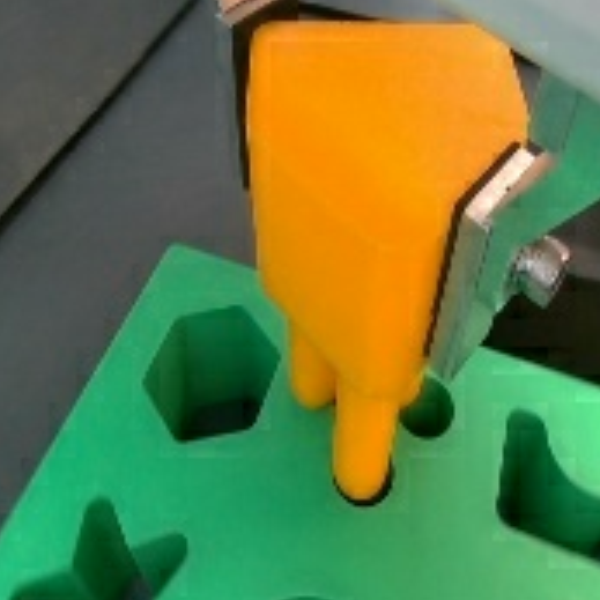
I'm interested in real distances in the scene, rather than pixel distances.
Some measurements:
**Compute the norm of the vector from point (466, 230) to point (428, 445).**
3.9 inches

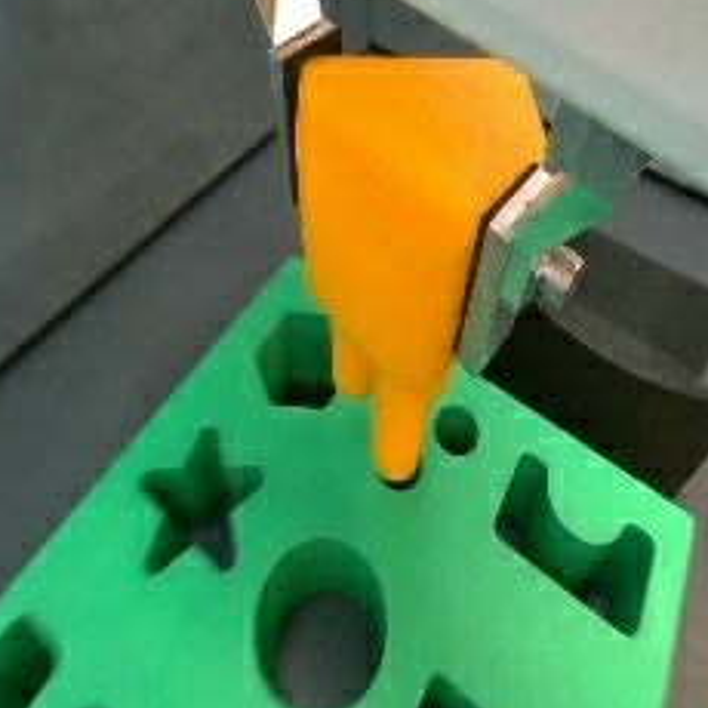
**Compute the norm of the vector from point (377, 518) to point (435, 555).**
1.1 inches

